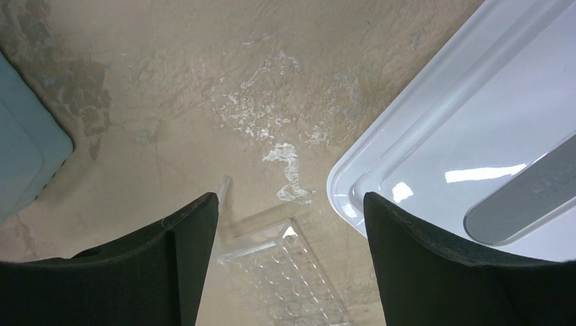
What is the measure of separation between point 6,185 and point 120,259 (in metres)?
0.326

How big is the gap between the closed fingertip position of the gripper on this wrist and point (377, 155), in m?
0.097

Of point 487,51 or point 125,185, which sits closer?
point 487,51

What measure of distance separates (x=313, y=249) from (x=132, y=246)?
0.222 m

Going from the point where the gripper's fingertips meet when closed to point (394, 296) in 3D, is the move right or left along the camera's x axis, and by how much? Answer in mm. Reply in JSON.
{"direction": "right", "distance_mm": 38}

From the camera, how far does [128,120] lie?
0.305 meters

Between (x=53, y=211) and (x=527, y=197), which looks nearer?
(x=527, y=197)

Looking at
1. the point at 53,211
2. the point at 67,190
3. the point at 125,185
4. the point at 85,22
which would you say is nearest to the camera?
the point at 85,22

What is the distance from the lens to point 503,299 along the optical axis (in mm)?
55

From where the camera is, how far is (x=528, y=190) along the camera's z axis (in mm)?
190

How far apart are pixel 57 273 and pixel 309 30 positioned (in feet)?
0.698

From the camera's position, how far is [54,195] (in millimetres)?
395

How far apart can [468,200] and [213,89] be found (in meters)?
0.221

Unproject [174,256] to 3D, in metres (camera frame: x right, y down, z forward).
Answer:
(-0.038, 0.028, 0.095)

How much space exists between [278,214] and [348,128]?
108 millimetres

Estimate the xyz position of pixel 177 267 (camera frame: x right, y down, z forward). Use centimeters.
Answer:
(-3.9, 3.3, 9.8)

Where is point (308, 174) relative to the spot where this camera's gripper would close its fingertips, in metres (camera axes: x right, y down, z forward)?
(0.015, -0.009, 0.108)

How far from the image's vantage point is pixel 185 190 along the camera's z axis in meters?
0.312

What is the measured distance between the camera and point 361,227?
24.4cm

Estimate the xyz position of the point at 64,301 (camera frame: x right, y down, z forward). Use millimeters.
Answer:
(-42, 25, 54)

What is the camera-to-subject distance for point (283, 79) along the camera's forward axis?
23.6 centimetres

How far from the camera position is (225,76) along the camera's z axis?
25.2cm

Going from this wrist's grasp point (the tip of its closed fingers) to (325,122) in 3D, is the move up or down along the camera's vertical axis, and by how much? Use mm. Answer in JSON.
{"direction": "up", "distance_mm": 51}

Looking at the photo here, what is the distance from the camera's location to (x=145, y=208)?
1.127ft

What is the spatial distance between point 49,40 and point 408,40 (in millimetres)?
351

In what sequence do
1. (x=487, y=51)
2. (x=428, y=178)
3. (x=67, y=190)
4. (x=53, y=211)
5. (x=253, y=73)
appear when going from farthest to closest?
1. (x=53, y=211)
2. (x=67, y=190)
3. (x=253, y=73)
4. (x=428, y=178)
5. (x=487, y=51)

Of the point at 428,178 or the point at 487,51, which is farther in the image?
the point at 428,178
